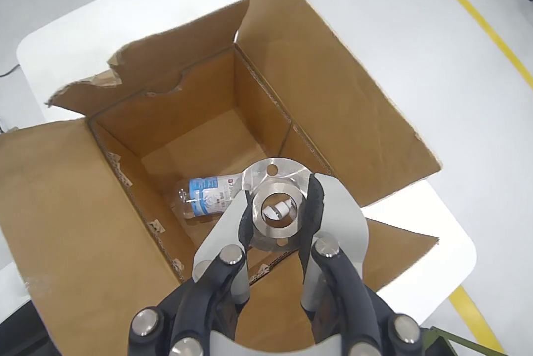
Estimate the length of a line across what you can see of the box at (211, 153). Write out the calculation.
Physical span ~ 38.1 cm
Endpoints: (25, 280), (354, 57)
Span in pixels = sqrt((354 - 25)**2 + (280 - 57)**2) = 397 px
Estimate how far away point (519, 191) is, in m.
1.271
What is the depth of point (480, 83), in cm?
139.1
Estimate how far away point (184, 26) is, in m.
0.226
